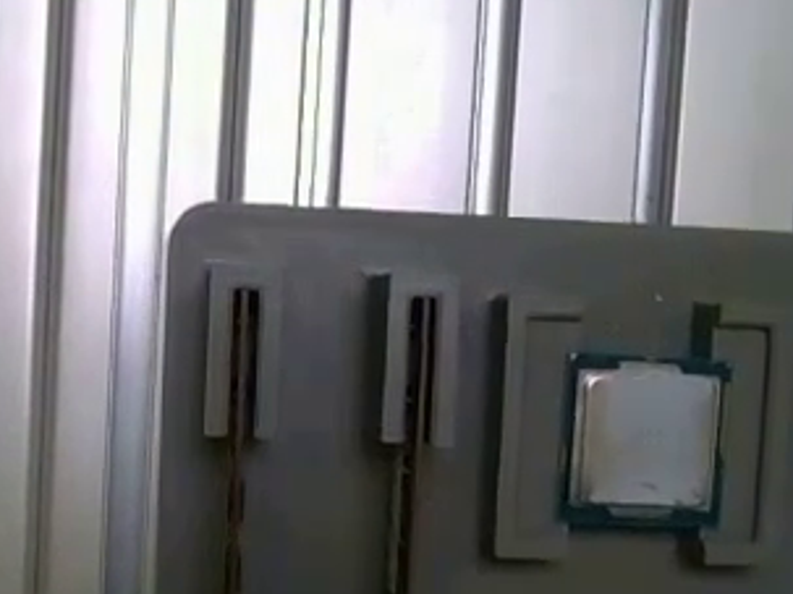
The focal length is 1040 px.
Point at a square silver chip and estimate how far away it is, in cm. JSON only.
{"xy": [645, 412], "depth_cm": 22.1}
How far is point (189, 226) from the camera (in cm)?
22.5
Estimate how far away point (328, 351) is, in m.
0.226
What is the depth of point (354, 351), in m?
0.227
